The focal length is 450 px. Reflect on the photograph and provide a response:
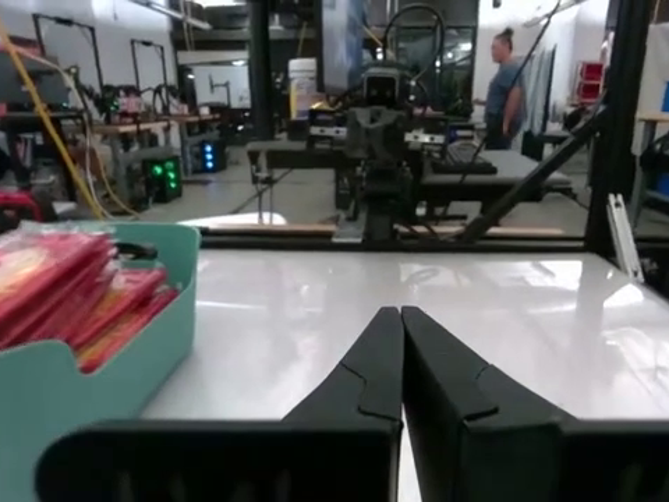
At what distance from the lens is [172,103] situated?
517.5cm

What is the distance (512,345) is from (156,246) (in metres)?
0.383

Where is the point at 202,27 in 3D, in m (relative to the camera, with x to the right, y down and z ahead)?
(-1.486, -2.534, 5.206)

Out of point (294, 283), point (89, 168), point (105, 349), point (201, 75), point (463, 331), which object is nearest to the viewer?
point (105, 349)

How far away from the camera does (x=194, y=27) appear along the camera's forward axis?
524.8 cm

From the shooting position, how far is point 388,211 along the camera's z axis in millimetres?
758

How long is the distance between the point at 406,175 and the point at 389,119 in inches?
7.67

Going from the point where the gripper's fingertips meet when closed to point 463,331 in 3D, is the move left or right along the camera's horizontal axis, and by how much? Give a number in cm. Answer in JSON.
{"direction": "right", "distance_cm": 12.5}

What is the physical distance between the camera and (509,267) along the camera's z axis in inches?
26.22

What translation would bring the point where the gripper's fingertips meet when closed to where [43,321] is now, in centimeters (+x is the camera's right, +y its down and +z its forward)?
(-21.4, 2.8, 20.7)

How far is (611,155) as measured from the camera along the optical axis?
668 millimetres

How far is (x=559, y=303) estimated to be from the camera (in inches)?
21.47

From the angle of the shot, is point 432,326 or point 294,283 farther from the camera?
point 294,283

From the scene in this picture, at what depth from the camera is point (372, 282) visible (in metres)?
0.627

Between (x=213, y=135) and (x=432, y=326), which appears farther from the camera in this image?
(x=213, y=135)

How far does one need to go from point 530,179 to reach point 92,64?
5225mm

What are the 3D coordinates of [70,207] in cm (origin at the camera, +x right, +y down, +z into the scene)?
(-216.4, -36.0, 382.3)

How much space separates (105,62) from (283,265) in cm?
508.5

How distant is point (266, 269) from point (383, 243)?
0.201 m

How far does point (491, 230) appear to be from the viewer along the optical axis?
0.807m

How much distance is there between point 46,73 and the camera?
12.794 feet

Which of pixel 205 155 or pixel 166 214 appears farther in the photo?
pixel 205 155

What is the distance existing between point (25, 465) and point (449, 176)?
39.17 inches

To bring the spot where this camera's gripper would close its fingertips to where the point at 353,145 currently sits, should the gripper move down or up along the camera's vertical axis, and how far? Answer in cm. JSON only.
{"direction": "up", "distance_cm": 15.2}

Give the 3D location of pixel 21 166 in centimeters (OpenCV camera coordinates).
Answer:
(-255.2, -68.8, 382.3)

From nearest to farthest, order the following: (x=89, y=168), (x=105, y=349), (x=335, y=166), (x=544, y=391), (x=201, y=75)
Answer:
1. (x=105, y=349)
2. (x=544, y=391)
3. (x=335, y=166)
4. (x=89, y=168)
5. (x=201, y=75)

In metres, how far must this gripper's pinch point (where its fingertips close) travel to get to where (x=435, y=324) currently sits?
0.017
